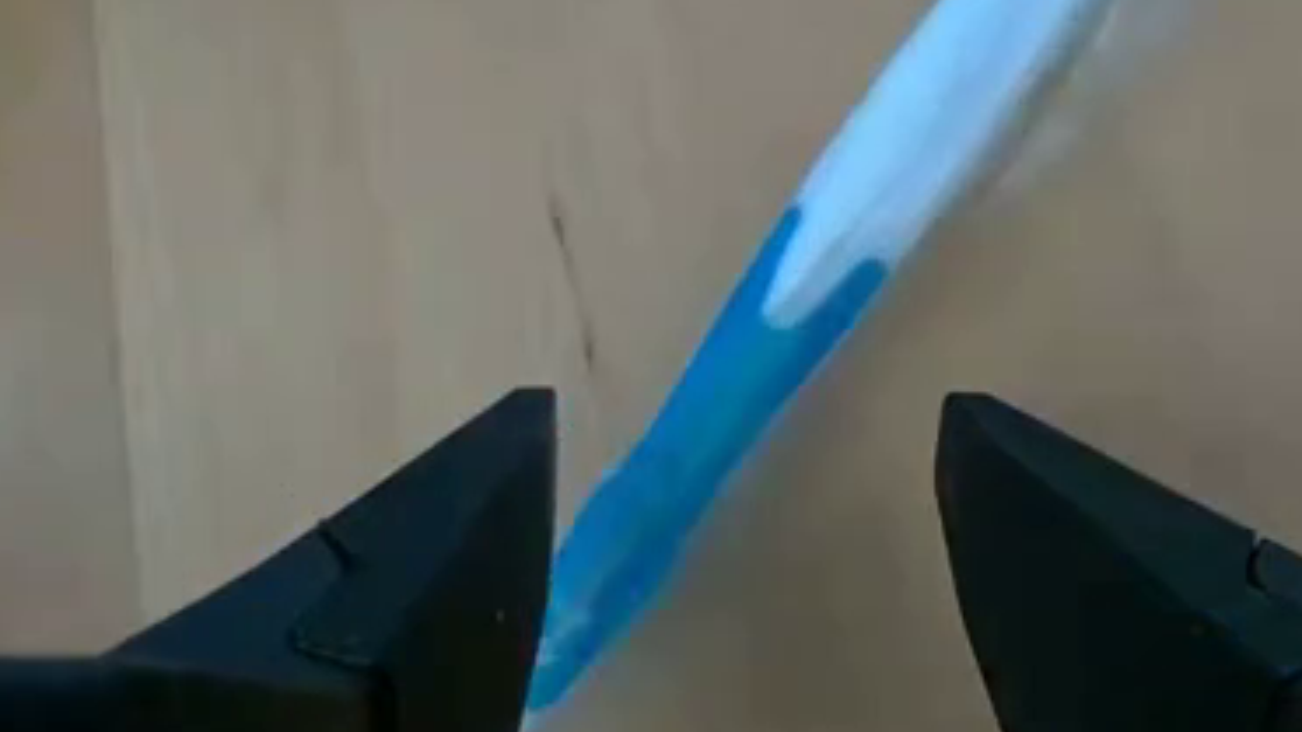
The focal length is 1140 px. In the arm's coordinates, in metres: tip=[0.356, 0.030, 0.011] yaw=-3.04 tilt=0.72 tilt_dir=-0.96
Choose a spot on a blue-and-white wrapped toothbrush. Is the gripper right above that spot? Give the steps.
Blue-and-white wrapped toothbrush: pixel (915, 204)
Where the gripper would land: (772, 447)
Gap right in the picture ≈ 0.016 m
Gap up in the picture ≈ 0.023 m
Picture right, in the arm's axes = (cos(yaw), sin(yaw)) = (cos(-3.04), sin(-3.04)) = (-0.995, -0.101)
Picture up, in the arm's axes = (-sin(yaw), cos(yaw)) = (0.101, -0.995)
Move = gap right × picture right + gap up × picture up = 0.016 × (-0.995, -0.101) + 0.023 × (0.101, -0.995) = (-0.014, -0.025) m
Target = tip + move = (0.356, 0.030) + (-0.014, -0.025) = (0.342, 0.005) m
Length of the move = √((-0.014)² + (-0.025)²) = 0.029 m
Lined up (within 0.02 m)? 0.029 ≥ 0.02, so no
